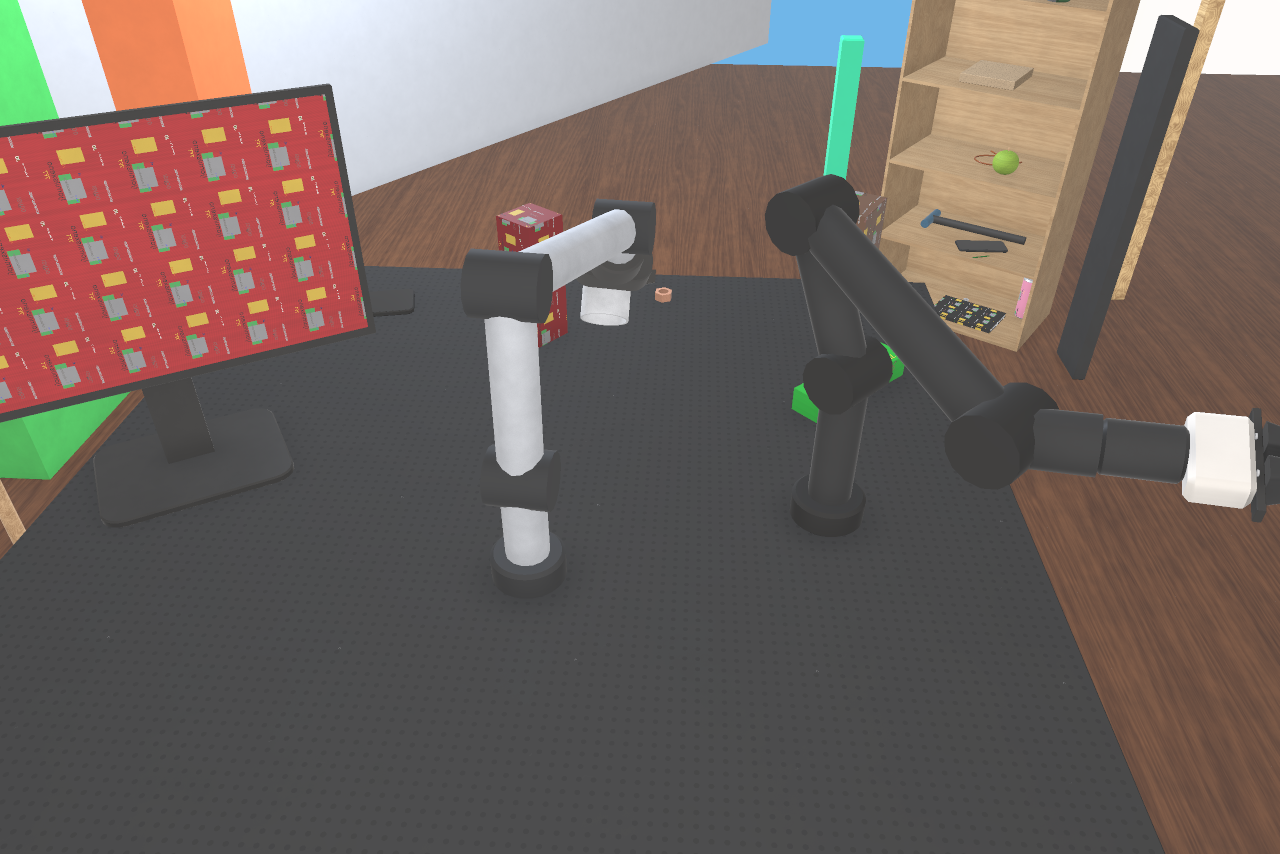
For this image, determine the depth of the monitor near (175,277). Give it in centimetres. A rough figure will do. Spell it out.
Answer:
One hundred five centimetres.
How far is it from the monitor near (175,277) over to the spot at (59,107) in centimetres? A rough figure will do. Spell it out.
Answer:
Two hundred thirty-five centimetres.
Estimate depth: the spot at (337,334). Give it in centimetres. A rough figure will do. Spell it out.
Answer:
One hundred eighteen centimetres.
Camera distance of the spot at (355,415) in centimetres? A rough figure will do. Spell it out.
Answer:
One hundred twenty-eight centimetres.
What is the depth value of the spot at (177,50) in centimetres? A rough figure will do. Spell it out.
Answer:
Two hundred fifteen centimetres.
Measure the spot at (355,415) to the spot at (12,574), straight line. Give it in centimetres. A rough figure will do. Spell it out.
Answer:
Forty-three centimetres.
Which has the lower depth value, the spot at (124,509) or the spot at (59,107)?
Answer:
The spot at (124,509).
